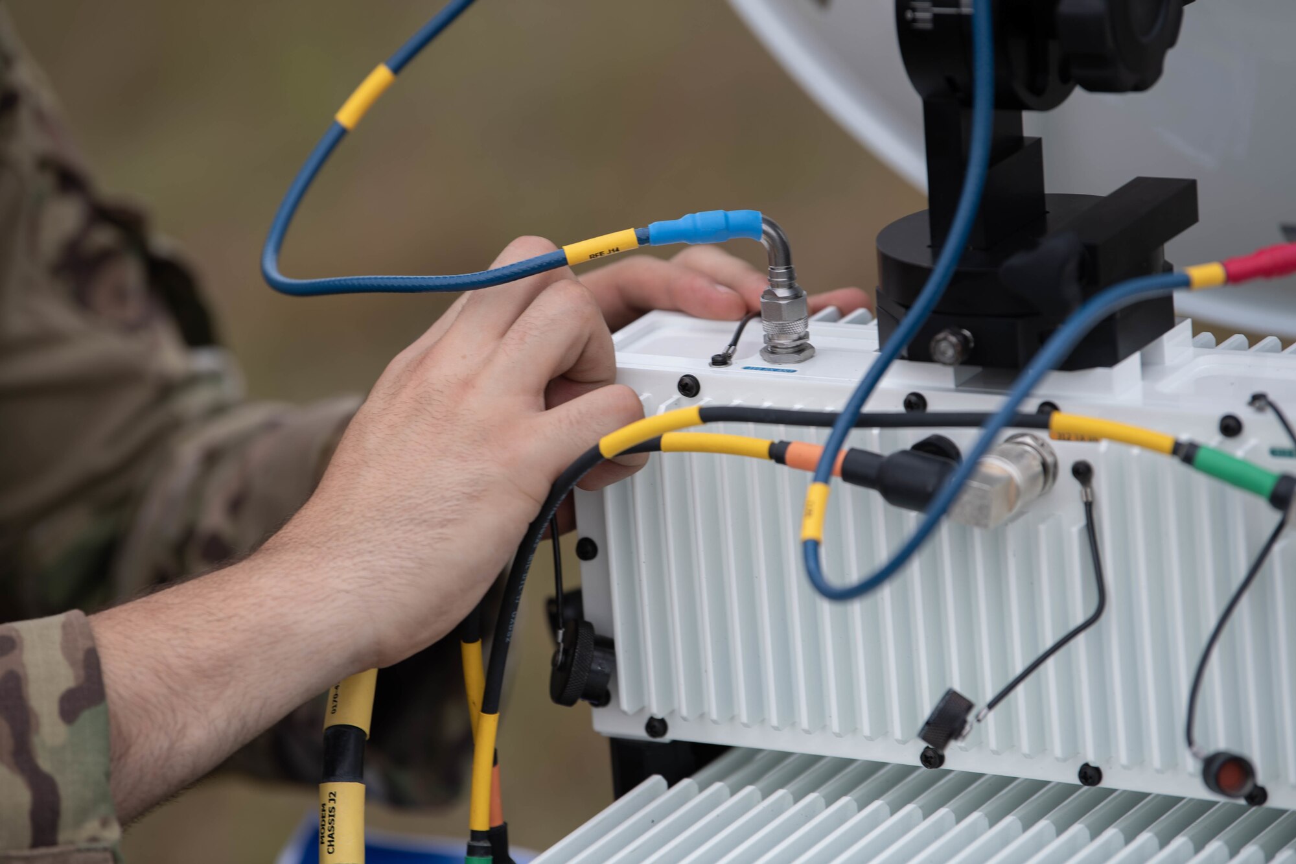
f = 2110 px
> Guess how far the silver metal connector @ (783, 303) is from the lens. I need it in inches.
Depth: 33.3 inches.
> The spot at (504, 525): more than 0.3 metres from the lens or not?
yes
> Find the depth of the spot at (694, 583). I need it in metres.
0.865 metres or so.
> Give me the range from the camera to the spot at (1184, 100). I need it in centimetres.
92.5 centimetres, roughly.
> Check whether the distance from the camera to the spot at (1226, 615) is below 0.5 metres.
no
